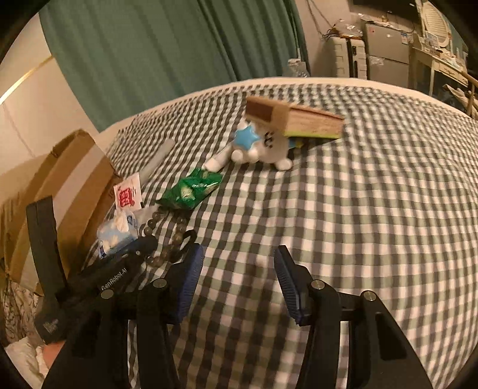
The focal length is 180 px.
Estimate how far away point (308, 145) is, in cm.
20.5
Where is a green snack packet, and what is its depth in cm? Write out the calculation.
Position in the image: (191, 189)
Edges: (181, 179), (201, 201)
Size in the image = sqrt((201 - 181)^2 + (201 - 179)^2) = 30 px
Actual size: about 3.4 cm
Depth = focal length * actual size / size in the image = 180 * 3.4 / 30 = 20.4 cm
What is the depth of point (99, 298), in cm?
5.6
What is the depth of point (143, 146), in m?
0.354
